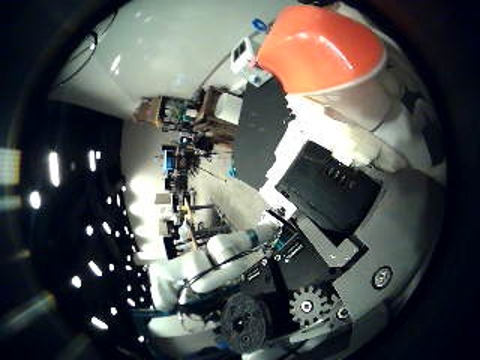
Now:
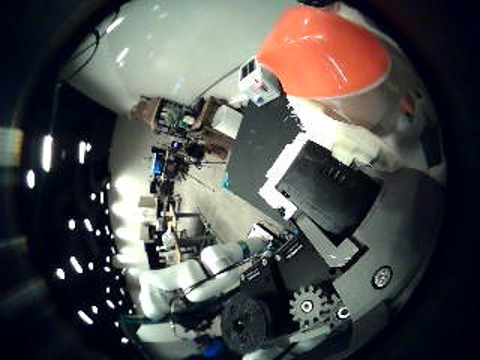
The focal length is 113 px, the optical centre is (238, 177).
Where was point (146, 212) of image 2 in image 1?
[163, 208]
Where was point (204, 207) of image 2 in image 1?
[218, 198]
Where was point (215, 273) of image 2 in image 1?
[220, 263]
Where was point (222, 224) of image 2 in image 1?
[236, 213]
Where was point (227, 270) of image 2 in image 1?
[233, 259]
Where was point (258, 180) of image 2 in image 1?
[263, 165]
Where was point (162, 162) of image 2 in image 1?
[173, 159]
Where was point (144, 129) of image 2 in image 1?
[153, 129]
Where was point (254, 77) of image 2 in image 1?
[246, 57]
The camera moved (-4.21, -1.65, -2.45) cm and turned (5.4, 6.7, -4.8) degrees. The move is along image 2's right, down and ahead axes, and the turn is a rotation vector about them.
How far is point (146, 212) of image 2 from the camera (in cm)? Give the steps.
In image 1: (163, 208)
Lens distortion: too large to triangulate
Depth ≈ 474.5 cm
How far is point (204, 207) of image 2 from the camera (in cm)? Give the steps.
In image 1: (218, 198)
Lens distortion: small
Corrected for the turn = (218, 198) rotated by (-5.4, -6.7, 4.8) degrees = (201, 208)
Disparity in x = 201 − 204 = -3 px, too small to triangulate
Depth ≈ 253.9 cm
